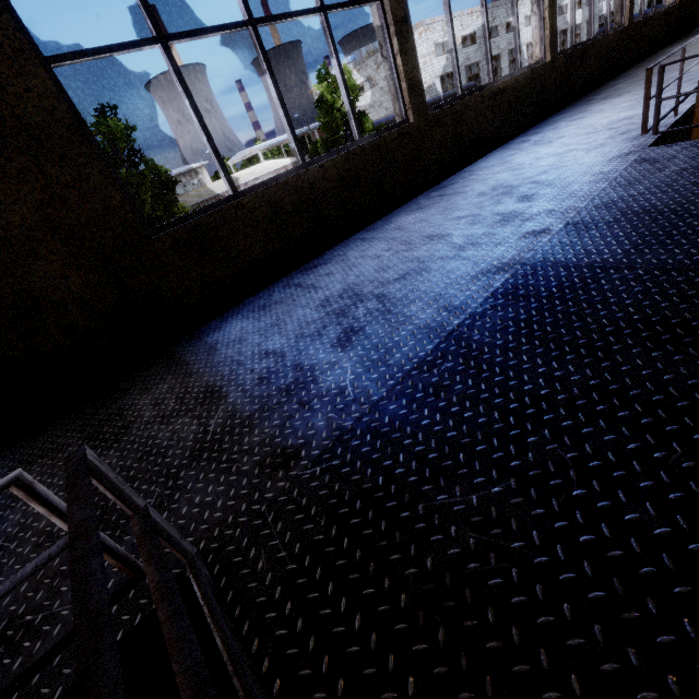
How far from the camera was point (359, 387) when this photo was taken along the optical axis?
1.86 metres

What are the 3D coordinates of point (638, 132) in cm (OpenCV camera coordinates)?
(330, -248, 400)

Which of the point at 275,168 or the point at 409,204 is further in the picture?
the point at 275,168

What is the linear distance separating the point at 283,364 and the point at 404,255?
167 cm

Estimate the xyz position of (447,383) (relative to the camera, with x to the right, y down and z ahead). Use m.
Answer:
(0.46, 0.16, 1.66)

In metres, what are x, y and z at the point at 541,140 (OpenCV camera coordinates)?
(2.98, -3.25, 5.43)

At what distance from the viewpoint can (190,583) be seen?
4.25ft

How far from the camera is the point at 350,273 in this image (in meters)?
3.38

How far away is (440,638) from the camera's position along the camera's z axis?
0.89 meters

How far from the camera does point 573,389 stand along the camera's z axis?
1.39m

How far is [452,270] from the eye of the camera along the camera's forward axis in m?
2.66

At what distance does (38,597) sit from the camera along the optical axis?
1.43 meters

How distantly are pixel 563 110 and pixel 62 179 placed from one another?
857 cm

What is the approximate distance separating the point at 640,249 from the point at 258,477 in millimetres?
2447

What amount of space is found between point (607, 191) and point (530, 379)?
242cm

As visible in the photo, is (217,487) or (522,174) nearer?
(217,487)

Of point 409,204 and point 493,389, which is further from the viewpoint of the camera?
point 409,204

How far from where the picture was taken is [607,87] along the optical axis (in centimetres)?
753

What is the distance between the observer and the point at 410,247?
341 cm

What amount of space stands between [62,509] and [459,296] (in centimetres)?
217

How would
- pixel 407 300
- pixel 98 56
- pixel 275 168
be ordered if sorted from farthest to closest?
1. pixel 275 168
2. pixel 98 56
3. pixel 407 300

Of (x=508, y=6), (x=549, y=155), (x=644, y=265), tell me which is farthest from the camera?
(x=508, y=6)

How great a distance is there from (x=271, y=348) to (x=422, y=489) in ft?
5.47
